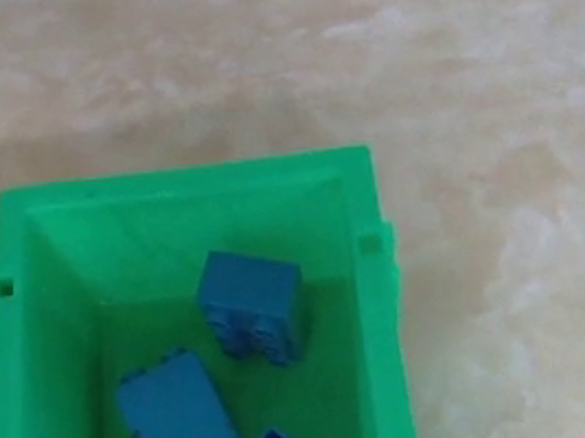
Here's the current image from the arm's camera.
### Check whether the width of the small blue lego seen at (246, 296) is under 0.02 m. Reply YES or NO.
NO

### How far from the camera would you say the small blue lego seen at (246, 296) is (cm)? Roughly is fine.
28 cm

